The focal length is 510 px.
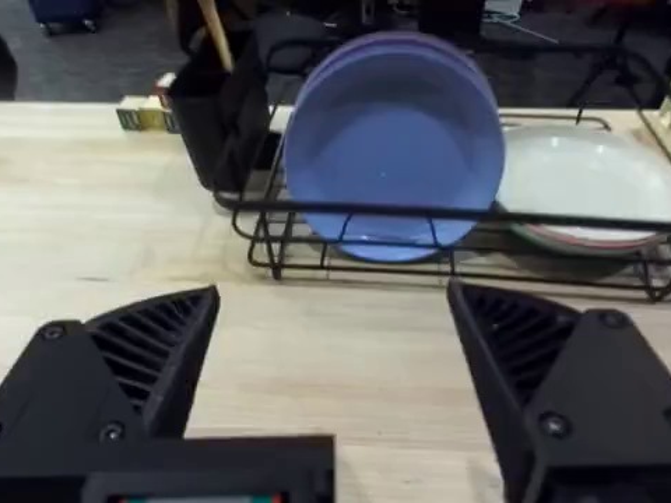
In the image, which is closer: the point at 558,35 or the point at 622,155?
the point at 622,155

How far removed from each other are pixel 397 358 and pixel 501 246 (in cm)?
15.8

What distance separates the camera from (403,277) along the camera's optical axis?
17.52 inches

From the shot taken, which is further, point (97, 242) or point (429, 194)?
point (97, 242)

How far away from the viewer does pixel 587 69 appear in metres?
2.72

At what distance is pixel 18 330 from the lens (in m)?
0.41

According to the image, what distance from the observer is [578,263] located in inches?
17.95

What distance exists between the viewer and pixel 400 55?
372 mm

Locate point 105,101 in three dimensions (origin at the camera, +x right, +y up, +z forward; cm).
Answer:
(-116.7, 76.4, 256.1)

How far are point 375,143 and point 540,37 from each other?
10.042 feet

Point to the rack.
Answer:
[474, 222]

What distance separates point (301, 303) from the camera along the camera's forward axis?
0.43 metres

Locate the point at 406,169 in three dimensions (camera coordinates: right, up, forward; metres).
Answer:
(0.059, 0.068, 0.427)

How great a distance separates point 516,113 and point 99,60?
293.5 cm

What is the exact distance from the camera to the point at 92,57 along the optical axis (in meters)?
2.96

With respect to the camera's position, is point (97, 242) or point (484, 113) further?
point (97, 242)

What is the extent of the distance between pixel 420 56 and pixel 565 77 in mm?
2670

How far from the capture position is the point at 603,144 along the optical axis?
1.648 ft
